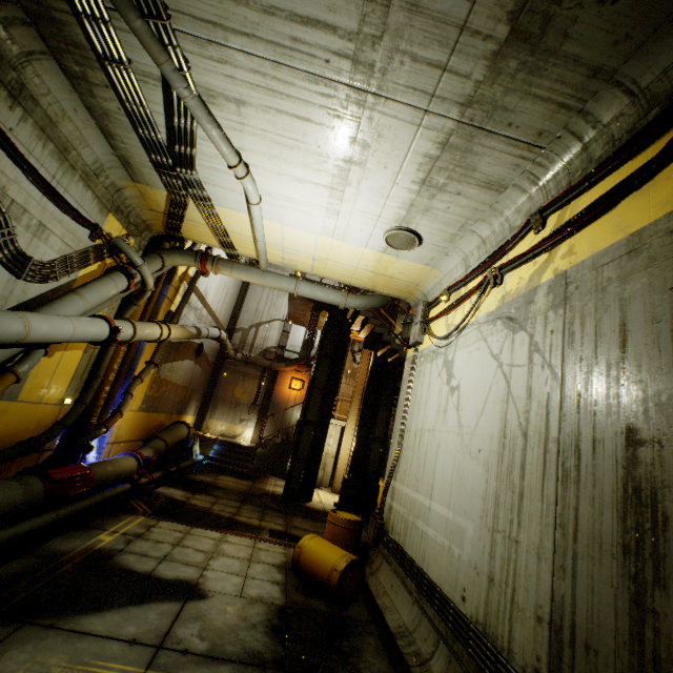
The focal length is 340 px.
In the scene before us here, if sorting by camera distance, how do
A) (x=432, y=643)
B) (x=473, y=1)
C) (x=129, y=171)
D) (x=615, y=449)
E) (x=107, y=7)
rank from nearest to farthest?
(x=615, y=449) → (x=473, y=1) → (x=107, y=7) → (x=432, y=643) → (x=129, y=171)

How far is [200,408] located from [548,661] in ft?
64.2

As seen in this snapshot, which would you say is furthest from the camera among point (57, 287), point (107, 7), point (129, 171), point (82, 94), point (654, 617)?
point (129, 171)

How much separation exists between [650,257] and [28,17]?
8149 mm

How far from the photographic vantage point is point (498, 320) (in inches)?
215

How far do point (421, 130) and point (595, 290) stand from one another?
3.18 m

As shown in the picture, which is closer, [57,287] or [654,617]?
[654,617]

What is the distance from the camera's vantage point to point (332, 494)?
1659 centimetres

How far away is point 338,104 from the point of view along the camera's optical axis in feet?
15.7

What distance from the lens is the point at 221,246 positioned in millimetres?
9484

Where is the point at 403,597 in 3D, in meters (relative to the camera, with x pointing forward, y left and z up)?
(6.14, -1.22, -4.77)

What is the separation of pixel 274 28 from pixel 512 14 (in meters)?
2.63

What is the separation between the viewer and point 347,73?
4.33m

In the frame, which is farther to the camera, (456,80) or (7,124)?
(7,124)

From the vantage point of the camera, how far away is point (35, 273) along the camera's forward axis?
620 cm

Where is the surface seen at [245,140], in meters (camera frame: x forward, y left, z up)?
(5.79, 1.57, 3.38)

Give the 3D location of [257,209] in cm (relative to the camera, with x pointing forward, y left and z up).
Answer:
(722, 170, 272)

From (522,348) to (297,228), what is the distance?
557 centimetres

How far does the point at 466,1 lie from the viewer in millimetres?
3398

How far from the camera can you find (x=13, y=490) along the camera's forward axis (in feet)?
18.3

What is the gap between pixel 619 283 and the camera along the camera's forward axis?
341 centimetres

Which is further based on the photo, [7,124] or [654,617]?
[7,124]

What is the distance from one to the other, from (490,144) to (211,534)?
9326mm
